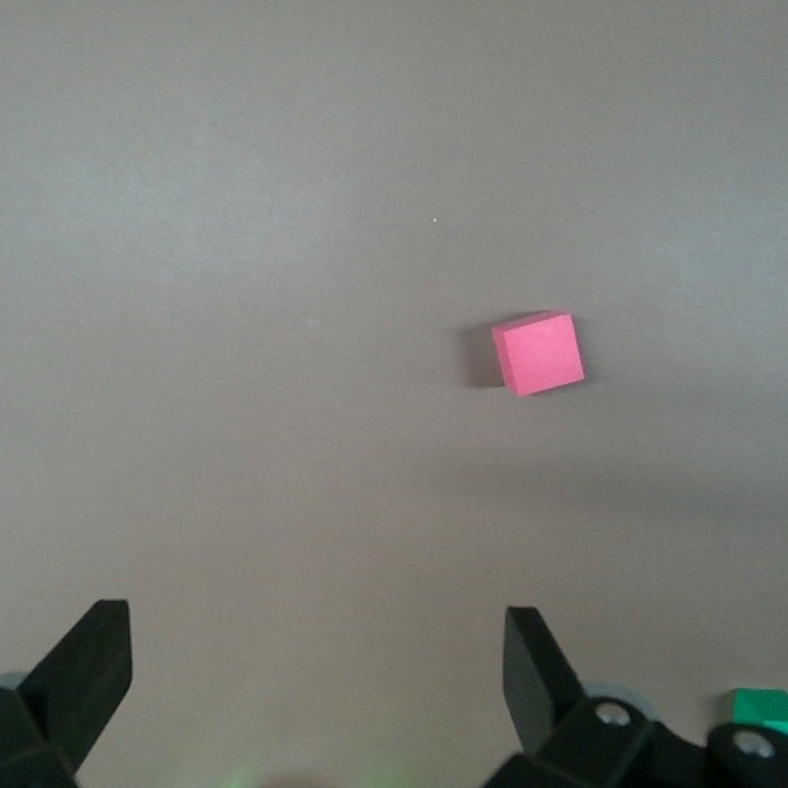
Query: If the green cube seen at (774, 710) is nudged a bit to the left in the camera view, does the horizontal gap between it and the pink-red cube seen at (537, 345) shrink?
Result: yes
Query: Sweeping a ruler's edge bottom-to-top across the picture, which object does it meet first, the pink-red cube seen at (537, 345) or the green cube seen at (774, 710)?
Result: the green cube
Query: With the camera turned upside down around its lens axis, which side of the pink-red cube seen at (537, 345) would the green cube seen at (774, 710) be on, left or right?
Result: left
